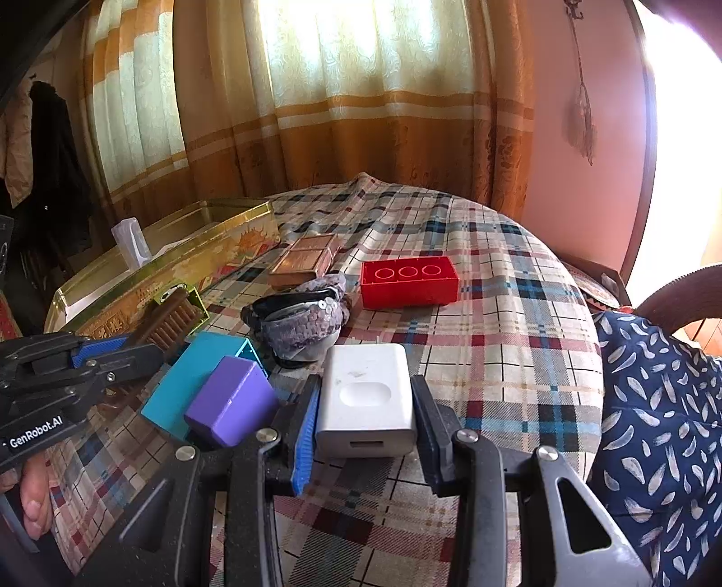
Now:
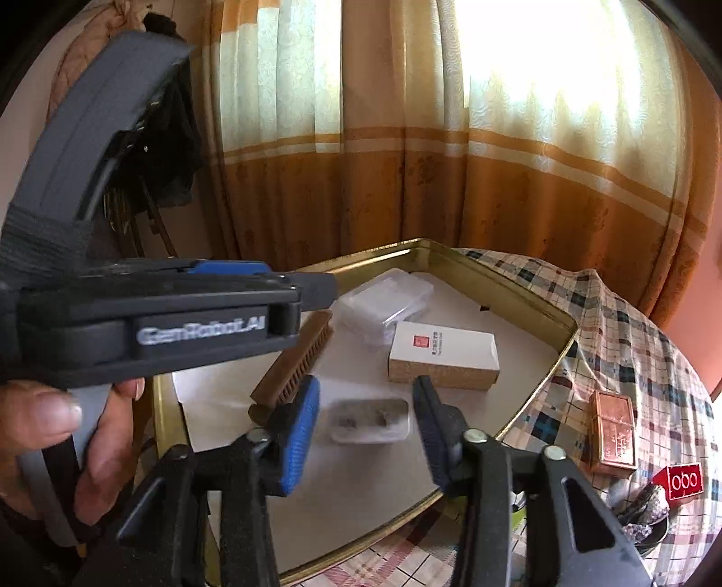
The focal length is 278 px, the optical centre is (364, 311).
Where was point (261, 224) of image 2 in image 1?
hidden
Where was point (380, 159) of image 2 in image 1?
[216, 159]
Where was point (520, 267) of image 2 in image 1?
[294, 195]
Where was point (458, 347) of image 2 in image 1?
hidden
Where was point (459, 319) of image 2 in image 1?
hidden
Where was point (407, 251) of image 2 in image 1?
[193, 211]
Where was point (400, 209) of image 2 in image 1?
[244, 194]
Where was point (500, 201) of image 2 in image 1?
[315, 158]
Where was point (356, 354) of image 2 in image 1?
hidden
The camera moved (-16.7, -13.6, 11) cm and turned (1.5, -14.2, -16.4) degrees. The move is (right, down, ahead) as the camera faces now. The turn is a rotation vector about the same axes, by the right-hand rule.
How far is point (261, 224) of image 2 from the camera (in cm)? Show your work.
In image 1: hidden, so can't triangulate
Estimated depth: about 120.1 cm
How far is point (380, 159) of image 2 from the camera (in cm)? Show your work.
In image 1: (216, 159)
Lens distortion: too large to triangulate
Estimated depth: about 62.7 cm
